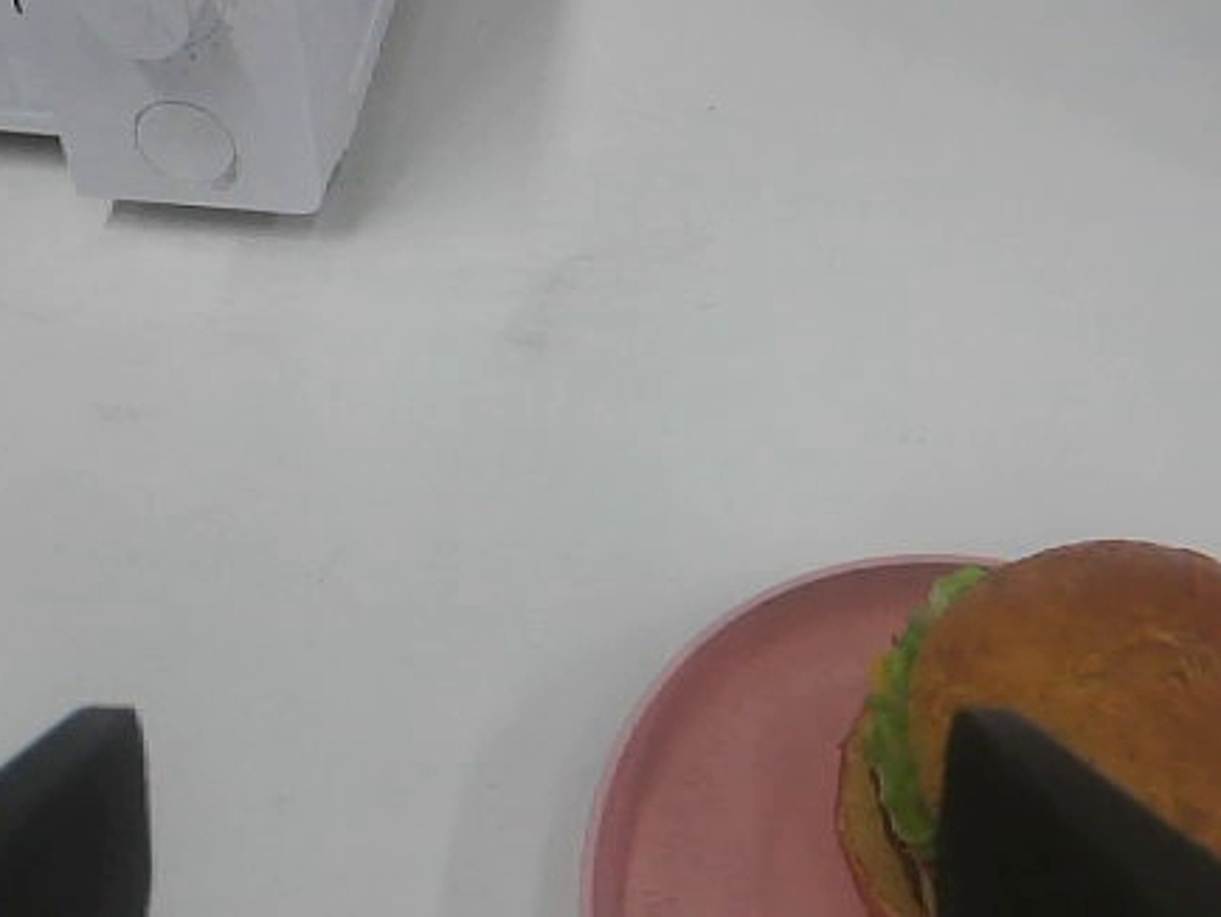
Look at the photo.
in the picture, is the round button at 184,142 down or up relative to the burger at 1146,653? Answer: up
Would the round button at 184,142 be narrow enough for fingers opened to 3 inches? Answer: yep
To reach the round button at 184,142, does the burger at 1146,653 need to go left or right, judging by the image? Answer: left
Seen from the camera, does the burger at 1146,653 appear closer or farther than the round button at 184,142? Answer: closer
